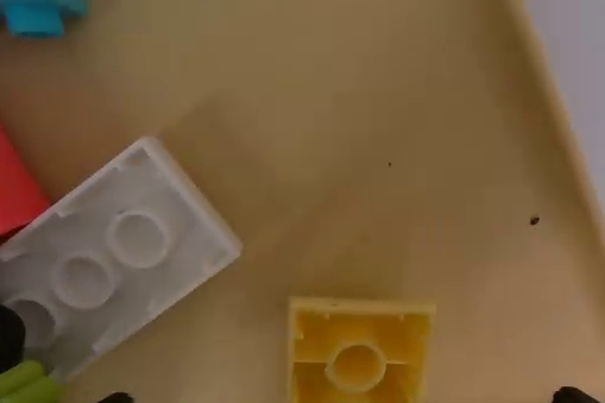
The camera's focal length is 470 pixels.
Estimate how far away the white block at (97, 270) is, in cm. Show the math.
Physical size ≈ 3.2 cm
Edges: (50, 208), (141, 327)
Size in pixels = √((141 − 50)² + (327 − 208)²) = 150 px
Distance = focal length × physical size / size in pixels = 470 × 3.2 / 150 = 10.0 cm
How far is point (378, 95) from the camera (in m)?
0.11
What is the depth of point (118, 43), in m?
0.10
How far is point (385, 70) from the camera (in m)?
0.11
